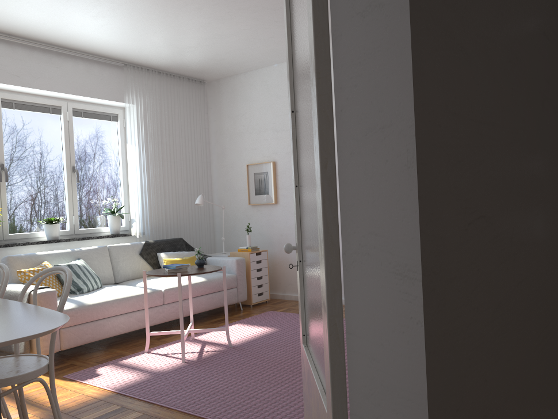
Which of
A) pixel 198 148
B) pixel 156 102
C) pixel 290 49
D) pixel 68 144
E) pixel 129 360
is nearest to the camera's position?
pixel 290 49

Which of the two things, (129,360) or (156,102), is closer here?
(129,360)

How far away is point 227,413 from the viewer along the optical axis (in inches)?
112

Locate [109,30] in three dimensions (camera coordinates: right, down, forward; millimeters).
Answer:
(-1607, -1700, 4857)

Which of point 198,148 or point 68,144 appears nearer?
point 68,144

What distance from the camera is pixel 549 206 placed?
48.3 inches

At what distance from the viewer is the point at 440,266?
62 cm

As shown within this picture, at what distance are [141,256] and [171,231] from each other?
82 centimetres

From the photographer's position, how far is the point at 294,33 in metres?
0.94

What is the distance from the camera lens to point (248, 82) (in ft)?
21.6

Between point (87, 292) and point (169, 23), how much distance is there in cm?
258

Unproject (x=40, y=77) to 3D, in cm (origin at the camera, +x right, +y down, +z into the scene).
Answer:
(-239, -132, 513)

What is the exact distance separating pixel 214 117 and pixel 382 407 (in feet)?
21.7

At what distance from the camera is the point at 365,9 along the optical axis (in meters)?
0.60

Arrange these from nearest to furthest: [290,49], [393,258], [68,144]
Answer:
[393,258] < [290,49] < [68,144]

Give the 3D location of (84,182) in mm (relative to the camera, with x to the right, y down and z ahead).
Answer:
(-2192, -308, 5761)

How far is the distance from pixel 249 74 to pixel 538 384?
19.6ft

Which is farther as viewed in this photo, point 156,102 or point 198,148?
point 198,148

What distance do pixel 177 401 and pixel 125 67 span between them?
13.5 ft

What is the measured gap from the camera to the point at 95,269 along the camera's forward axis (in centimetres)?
508

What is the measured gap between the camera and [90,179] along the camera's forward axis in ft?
19.1

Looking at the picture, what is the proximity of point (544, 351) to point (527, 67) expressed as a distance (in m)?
0.62

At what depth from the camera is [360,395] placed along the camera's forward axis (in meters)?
0.62
